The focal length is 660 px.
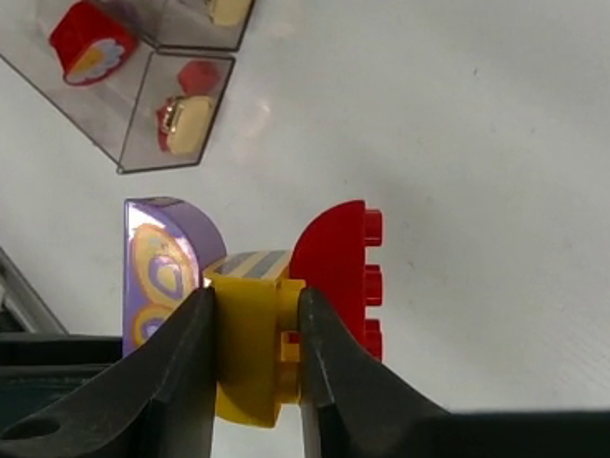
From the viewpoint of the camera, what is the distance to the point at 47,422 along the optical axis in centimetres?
7.6

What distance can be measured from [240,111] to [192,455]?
0.320 metres

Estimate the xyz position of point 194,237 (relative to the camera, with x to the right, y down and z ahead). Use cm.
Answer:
(-2.6, 0.2, 15.1)

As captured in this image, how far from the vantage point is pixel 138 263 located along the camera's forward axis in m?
0.153

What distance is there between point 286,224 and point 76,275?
243mm

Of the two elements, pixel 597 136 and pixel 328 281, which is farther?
pixel 597 136

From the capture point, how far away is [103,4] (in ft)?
1.266

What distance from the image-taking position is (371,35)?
1.126 ft

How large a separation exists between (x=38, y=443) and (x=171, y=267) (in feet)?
0.289

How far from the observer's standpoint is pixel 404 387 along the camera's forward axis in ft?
0.292

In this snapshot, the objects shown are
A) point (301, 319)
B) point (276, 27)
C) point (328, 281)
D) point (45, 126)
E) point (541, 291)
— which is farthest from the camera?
point (45, 126)

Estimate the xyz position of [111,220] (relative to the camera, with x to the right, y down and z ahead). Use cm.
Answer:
(-15.2, -0.7, 50.8)

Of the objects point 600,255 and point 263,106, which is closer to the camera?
point 600,255

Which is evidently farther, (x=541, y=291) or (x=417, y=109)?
(x=417, y=109)

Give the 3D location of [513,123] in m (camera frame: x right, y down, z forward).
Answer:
(0.097, -0.049, 0.305)

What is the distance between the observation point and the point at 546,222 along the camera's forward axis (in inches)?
11.94

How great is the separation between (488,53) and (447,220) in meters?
0.084

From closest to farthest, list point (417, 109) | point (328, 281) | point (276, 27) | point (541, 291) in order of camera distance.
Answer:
point (328, 281) < point (541, 291) < point (417, 109) < point (276, 27)

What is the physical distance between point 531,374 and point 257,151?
0.202 m

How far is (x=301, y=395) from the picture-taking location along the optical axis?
5.25 inches

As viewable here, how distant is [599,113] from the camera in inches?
11.09

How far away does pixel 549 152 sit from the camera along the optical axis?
0.975 ft
